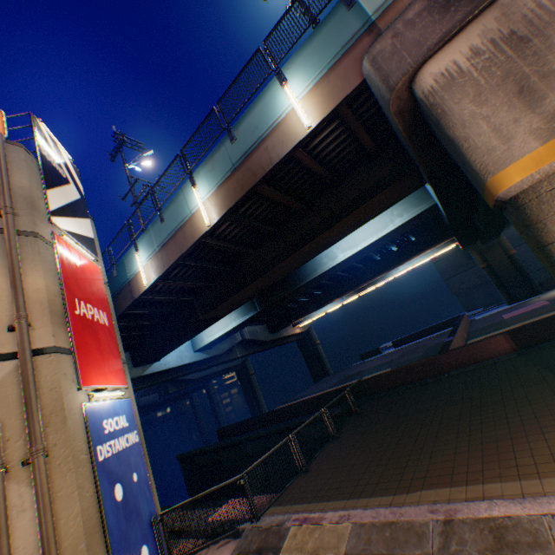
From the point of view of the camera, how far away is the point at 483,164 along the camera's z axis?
5.27m

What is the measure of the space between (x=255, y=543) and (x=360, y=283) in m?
23.6

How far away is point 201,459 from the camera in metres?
23.4

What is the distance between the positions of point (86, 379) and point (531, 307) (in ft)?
94.4

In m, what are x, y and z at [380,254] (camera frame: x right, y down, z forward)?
(9.81, -2.19, 26.50)

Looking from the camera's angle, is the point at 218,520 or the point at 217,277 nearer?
the point at 218,520

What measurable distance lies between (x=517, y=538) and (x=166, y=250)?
12.9 m

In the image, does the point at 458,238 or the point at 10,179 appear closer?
the point at 10,179

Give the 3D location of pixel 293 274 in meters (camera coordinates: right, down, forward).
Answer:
(1.10, -0.21, 19.00)

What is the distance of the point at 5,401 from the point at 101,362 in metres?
2.51

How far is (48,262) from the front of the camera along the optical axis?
6.94 metres

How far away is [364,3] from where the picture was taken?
24.0ft

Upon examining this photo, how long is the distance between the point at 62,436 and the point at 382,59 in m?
10.4

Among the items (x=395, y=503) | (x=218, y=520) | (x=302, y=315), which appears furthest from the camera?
(x=302, y=315)

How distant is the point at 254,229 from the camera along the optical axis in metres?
12.0

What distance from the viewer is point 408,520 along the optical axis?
496cm

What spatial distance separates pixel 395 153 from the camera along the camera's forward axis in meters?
10.1

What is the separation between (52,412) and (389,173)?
11.8m

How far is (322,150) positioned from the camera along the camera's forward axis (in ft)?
31.9

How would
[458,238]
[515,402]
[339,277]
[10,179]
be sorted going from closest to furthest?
[10,179] < [515,402] < [458,238] < [339,277]

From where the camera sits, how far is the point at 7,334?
5594mm

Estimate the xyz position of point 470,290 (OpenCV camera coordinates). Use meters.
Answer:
(30.14, 1.96, 43.34)

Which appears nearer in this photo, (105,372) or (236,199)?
(105,372)
